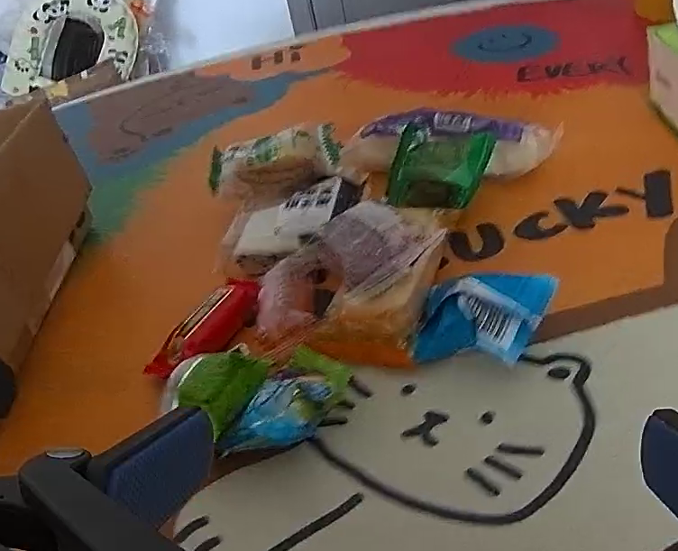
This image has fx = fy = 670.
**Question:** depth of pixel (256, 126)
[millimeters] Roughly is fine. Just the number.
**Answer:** 524

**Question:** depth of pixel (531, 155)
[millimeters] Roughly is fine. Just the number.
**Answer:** 365

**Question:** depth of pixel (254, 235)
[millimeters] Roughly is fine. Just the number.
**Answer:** 362

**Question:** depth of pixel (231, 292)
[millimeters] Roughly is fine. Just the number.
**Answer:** 335

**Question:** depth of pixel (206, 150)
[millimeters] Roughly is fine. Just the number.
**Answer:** 512

